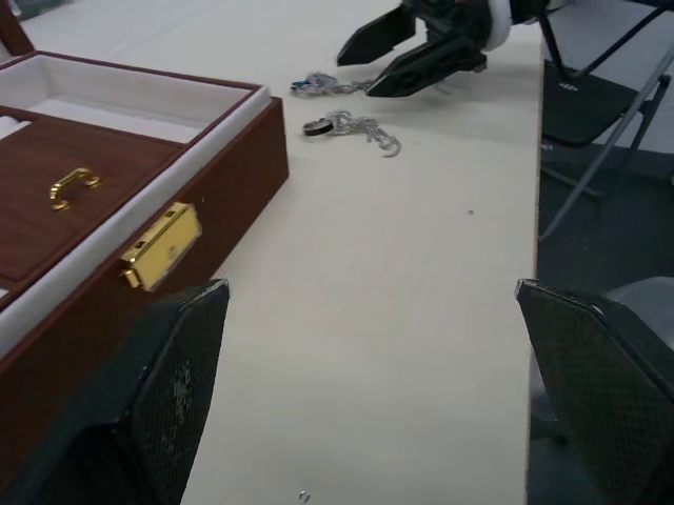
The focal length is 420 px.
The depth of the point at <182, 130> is 24.0 centimeters.
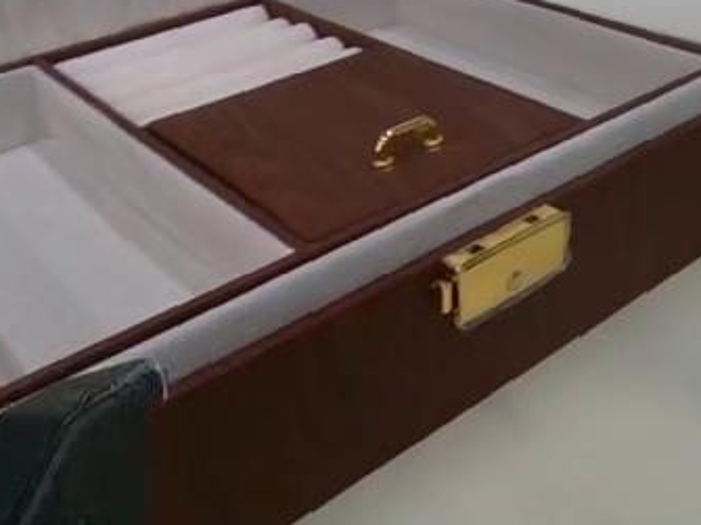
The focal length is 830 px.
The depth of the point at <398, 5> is 33.4 centimeters.
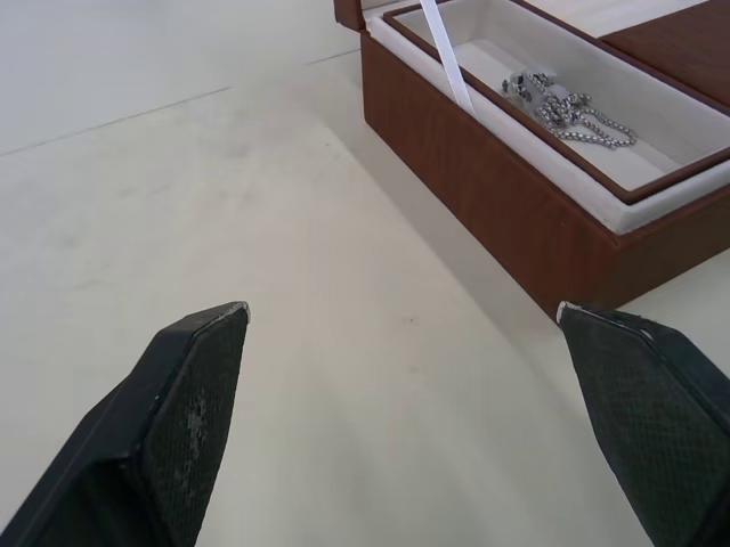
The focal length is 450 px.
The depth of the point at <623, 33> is 20.1 centimeters.
